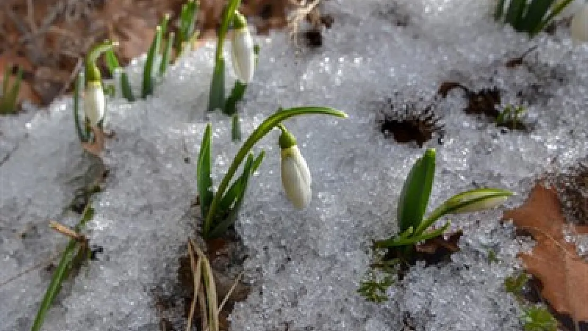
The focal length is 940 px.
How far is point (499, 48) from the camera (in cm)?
41.2
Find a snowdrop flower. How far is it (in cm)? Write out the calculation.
Pixel: (95, 85)
Opposite edges: (92, 126), (98, 44)
Span in the image = √((98 − 92)² + (126 − 44)²) = 82 px
Physical span ≈ 3.1 cm
Distance = focal length × physical span ÷ span in the image = 940 × 3.1 ÷ 82 = 35.5 cm
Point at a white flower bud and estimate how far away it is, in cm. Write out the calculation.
Pixel: (476, 200)
Opposite edges: (443, 204), (511, 194)
Span in the image = √((511 − 443)² + (204 − 194)²) = 69 px
Physical span ≈ 2.3 cm
Distance = focal length × physical span ÷ span in the image = 940 × 2.3 ÷ 69 = 31.3 cm
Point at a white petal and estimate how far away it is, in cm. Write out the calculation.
Pixel: (295, 177)
Opposite edges: (290, 148), (301, 208)
Span in the image = √((301 − 290)² + (208 − 148)²) = 61 px
Physical span ≈ 2.1 cm
Distance = focal length × physical span ÷ span in the image = 940 × 2.1 ÷ 61 = 32.4 cm
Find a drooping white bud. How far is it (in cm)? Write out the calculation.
Pixel: (242, 51)
Opposite edges: (239, 14), (246, 83)
Span in the image = √((246 − 239)² + (83 − 14)²) = 69 px
Physical span ≈ 2.6 cm
Distance = focal length × physical span ÷ span in the image = 940 × 2.6 ÷ 69 = 35.4 cm
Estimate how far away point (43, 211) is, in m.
0.387
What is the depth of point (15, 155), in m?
0.422
